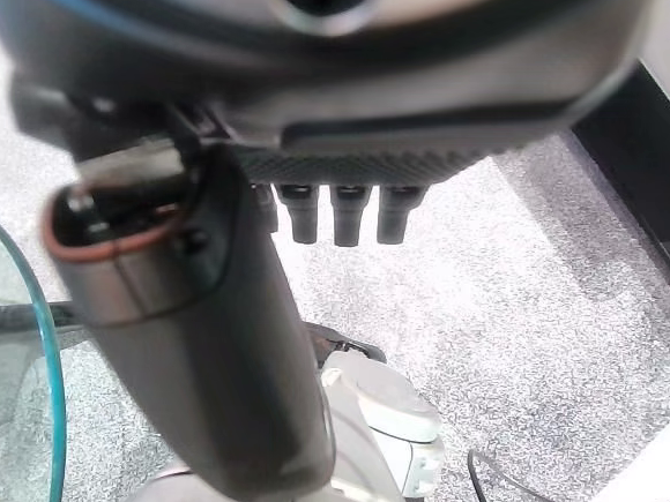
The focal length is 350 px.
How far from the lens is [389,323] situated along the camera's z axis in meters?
0.58

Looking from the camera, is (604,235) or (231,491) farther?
(604,235)

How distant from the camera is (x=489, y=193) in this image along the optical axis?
612 mm

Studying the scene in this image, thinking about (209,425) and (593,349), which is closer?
(209,425)

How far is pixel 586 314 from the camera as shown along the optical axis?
0.59 m

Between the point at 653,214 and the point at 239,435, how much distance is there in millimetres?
724

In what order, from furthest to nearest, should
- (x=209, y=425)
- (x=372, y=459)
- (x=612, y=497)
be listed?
(x=612, y=497), (x=372, y=459), (x=209, y=425)

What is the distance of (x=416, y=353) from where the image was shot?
0.58 m

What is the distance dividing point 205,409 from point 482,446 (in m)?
0.63

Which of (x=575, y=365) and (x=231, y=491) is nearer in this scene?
(x=231, y=491)

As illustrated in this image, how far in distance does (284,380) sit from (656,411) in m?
0.77

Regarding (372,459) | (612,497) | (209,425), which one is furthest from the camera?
(612,497)

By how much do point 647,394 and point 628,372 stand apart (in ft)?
0.15

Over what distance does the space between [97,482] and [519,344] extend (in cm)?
72.5

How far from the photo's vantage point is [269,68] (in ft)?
0.15

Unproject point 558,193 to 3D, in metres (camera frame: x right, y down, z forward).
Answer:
(0.378, -0.097, 0.613)

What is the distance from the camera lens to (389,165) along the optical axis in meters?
0.08

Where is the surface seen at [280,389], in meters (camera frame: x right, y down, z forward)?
(-0.011, 0.028, 0.068)

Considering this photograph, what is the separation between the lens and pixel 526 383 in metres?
0.57

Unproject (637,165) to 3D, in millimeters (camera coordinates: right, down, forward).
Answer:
(445, -125, 538)

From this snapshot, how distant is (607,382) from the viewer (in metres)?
0.57

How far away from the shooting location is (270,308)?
0.207ft

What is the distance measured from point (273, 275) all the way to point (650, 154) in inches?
25.56
